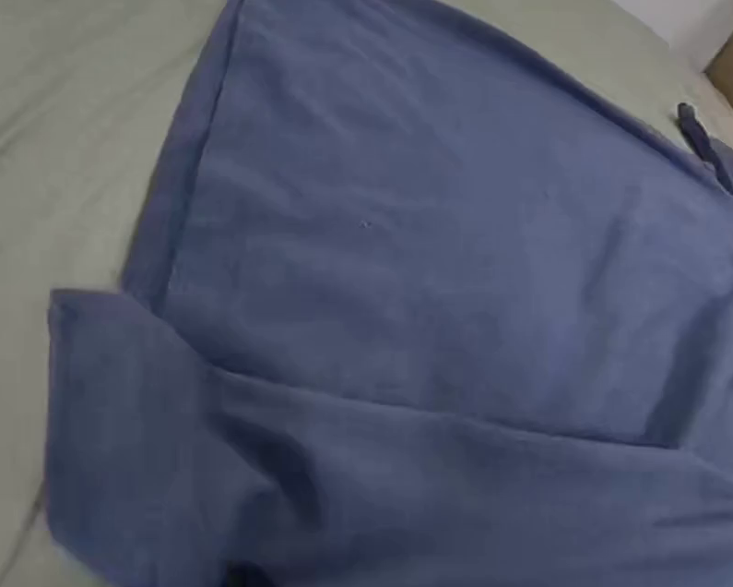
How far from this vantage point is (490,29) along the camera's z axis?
13.78 inches

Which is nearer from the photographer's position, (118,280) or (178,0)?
(118,280)

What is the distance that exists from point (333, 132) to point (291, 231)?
0.219 feet

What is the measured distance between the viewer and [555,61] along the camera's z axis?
42.0 centimetres

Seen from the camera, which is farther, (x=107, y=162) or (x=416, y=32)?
(x=416, y=32)

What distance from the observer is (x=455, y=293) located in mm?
184

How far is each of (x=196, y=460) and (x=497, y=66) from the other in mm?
329

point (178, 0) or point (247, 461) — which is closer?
point (247, 461)

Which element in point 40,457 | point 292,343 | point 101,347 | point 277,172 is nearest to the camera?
point 40,457

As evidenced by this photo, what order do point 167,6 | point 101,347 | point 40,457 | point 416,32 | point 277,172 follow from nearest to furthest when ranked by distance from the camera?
1. point 40,457
2. point 101,347
3. point 277,172
4. point 167,6
5. point 416,32

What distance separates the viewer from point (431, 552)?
0.449 ft

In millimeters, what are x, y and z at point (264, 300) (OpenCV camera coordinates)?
(-30, 2, 153)

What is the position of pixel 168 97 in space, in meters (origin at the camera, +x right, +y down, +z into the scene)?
(-0.074, -0.081, 0.192)

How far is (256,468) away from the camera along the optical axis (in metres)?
0.12

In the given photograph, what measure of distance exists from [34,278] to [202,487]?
76mm

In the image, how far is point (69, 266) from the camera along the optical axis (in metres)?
0.13

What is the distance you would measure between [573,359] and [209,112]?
0.564 feet

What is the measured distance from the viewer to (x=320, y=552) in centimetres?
12.4

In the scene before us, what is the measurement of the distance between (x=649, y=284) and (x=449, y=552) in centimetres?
19.5

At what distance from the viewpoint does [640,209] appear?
1.027 feet

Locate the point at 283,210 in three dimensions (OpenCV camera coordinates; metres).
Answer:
(-0.027, -0.028, 0.177)

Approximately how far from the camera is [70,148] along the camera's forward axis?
0.16 metres

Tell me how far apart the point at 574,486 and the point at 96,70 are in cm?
24.1
